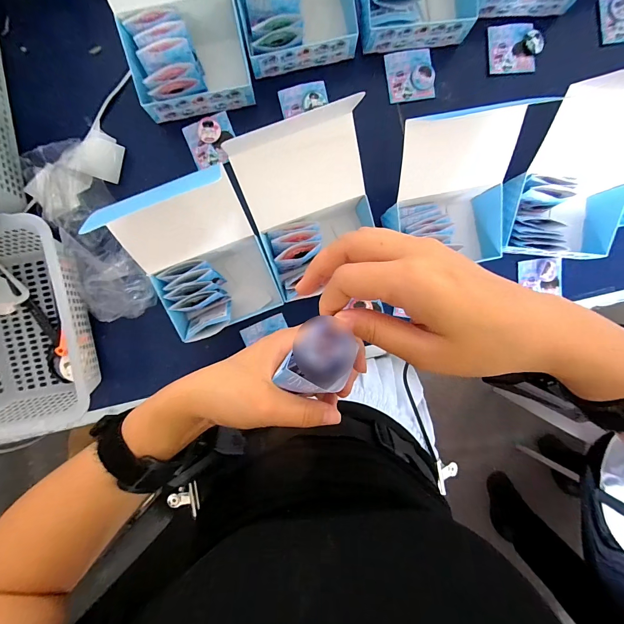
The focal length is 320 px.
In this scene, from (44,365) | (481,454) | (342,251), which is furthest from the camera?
(481,454)

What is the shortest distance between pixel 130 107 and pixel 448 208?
492mm

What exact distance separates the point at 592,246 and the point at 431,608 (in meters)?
0.523

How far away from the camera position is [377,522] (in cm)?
29.0

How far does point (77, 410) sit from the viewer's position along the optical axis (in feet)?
1.350

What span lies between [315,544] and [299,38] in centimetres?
58.8

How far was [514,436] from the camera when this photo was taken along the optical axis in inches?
54.17

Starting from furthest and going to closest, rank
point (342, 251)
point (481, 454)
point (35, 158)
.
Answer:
point (481, 454)
point (35, 158)
point (342, 251)

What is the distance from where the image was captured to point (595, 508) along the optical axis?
0.791 metres

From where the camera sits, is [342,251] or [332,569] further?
[332,569]

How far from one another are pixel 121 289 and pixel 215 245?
0.150 meters

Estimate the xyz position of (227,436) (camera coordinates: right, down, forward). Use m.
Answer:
(-0.070, 0.103, 0.269)

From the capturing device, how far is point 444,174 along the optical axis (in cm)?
39.6

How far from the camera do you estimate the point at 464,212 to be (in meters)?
0.489

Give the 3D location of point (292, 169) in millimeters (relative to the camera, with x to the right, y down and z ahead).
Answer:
(-23, -170, 387)

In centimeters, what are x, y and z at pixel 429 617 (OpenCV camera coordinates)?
(9.0, 23.4, 24.8)

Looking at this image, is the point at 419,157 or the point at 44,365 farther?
the point at 44,365

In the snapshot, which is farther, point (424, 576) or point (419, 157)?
point (419, 157)

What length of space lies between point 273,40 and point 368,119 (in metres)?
0.164

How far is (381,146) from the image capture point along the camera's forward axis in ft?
1.642

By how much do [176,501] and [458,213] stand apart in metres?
0.539

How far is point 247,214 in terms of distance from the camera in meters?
0.395

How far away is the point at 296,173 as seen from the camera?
0.391 m
